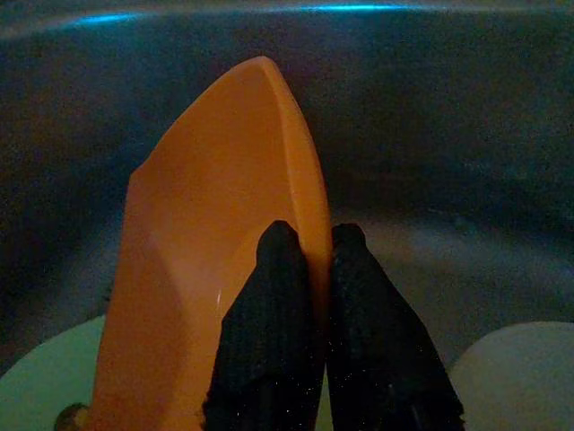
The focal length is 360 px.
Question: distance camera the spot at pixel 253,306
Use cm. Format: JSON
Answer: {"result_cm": 6.6}

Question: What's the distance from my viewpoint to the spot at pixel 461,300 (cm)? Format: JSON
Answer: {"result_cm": 25.9}

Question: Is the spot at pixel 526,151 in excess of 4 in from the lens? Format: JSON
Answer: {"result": true}

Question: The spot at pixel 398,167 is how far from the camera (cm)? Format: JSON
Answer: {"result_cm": 26.4}

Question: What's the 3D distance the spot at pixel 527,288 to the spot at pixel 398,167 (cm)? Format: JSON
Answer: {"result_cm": 12.4}

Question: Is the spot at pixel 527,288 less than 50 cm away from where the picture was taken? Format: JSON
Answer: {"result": true}

